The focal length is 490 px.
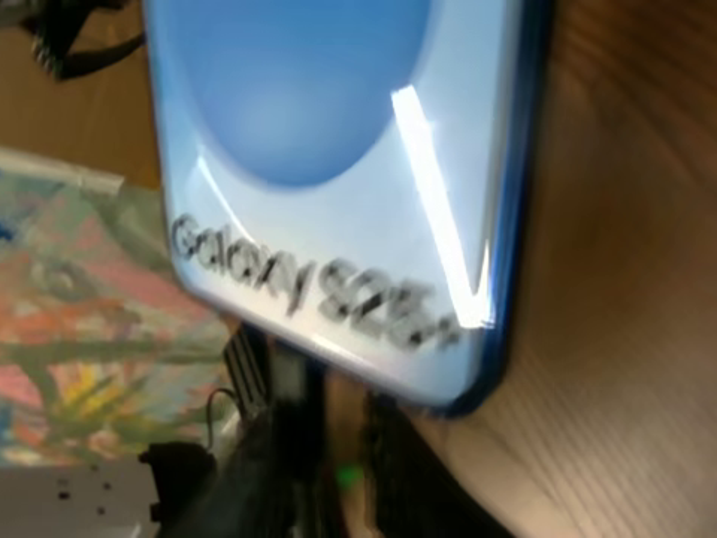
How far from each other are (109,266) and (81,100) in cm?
33.8

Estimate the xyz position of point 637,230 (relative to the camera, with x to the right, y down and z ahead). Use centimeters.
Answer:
(16.1, -2.2, 29.8)

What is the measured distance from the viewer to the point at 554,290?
12.91 inches

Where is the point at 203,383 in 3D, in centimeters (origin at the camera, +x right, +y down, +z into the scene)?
(-42.5, 31.3, 129.5)

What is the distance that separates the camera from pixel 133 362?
1.125 metres

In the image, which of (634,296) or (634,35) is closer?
(634,296)

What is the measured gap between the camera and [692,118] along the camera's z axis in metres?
0.285

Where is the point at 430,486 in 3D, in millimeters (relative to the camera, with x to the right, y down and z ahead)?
(9, 28, 63)

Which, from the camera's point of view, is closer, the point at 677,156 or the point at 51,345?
the point at 677,156

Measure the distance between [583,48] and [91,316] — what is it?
38.72 inches

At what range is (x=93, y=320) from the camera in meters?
0.982

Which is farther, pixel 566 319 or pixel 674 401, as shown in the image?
pixel 566 319

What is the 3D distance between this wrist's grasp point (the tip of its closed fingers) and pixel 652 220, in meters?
0.273

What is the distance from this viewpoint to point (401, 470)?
2.71 inches

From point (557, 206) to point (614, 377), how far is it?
112 mm

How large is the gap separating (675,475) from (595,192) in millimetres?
165

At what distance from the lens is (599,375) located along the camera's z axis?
0.989ft

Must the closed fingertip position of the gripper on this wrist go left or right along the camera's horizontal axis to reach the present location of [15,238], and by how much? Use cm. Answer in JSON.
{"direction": "left", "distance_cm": 58.1}

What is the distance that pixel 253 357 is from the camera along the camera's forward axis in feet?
1.805

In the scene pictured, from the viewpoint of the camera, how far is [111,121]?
72.0 centimetres

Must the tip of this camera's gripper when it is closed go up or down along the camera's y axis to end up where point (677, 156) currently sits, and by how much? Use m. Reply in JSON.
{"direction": "up", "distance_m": 0.098}

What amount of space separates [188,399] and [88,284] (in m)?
0.526

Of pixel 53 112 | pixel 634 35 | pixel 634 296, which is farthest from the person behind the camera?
pixel 53 112

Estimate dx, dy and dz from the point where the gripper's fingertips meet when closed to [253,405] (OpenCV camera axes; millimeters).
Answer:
(-106, 115, 428)

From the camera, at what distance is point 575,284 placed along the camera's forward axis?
319mm

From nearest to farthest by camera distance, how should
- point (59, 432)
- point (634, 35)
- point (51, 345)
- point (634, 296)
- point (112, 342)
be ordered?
point (634, 296) → point (634, 35) → point (51, 345) → point (112, 342) → point (59, 432)

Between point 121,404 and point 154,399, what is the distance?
0.083 meters
